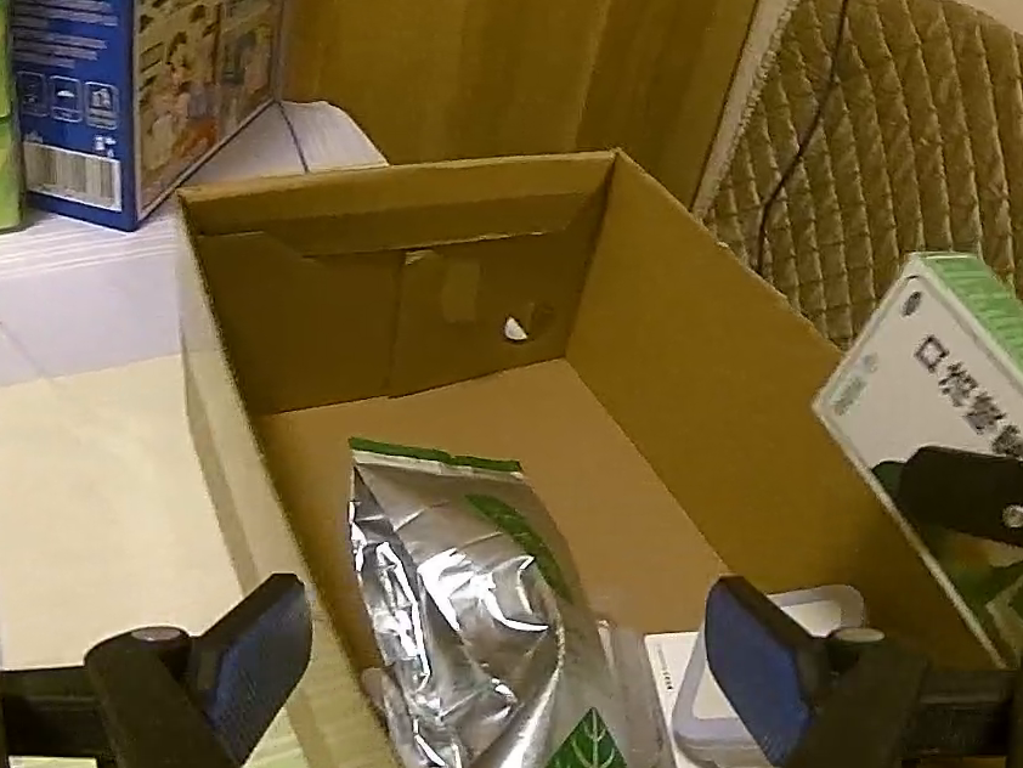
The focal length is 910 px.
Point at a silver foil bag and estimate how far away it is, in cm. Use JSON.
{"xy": [519, 732], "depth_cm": 24.2}
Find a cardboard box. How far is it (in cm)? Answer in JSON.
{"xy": [540, 315], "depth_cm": 46.6}
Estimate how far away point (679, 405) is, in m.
0.416
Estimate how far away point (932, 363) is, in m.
0.199
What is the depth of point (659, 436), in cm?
43.7
